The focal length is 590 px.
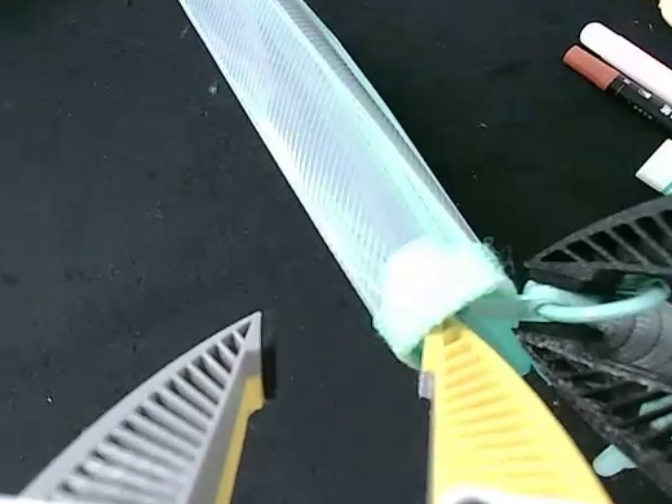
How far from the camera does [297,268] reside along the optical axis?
282 mm

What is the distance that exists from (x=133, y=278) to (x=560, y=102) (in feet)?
0.74

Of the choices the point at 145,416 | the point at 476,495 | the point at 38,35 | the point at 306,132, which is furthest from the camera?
the point at 38,35

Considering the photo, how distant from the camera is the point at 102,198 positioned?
0.30 metres

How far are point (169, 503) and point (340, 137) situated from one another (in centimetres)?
9.9

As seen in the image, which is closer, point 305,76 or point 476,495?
point 476,495

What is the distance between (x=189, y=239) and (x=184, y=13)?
138 mm

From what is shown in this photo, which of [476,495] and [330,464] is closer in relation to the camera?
[476,495]

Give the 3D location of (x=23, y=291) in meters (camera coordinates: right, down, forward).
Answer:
(-0.161, 0.020, 0.296)

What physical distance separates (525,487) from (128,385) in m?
0.24

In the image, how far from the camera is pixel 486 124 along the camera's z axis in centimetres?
29.0

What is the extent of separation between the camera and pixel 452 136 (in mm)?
289

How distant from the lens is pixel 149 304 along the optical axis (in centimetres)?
28.5

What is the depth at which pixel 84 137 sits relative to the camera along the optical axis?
31.6 cm

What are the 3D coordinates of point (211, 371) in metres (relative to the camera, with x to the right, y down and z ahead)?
(-0.023, 0.022, 0.109)

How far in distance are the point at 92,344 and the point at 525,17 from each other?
273 mm

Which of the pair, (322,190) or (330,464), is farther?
(330,464)

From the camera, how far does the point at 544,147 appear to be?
283mm

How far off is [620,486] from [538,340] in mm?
162

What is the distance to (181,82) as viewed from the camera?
318 mm

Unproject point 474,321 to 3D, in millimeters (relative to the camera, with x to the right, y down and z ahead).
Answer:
(30, 15, 133)

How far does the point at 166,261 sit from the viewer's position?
0.29 metres

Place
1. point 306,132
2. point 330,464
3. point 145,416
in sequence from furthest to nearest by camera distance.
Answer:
1. point 330,464
2. point 306,132
3. point 145,416
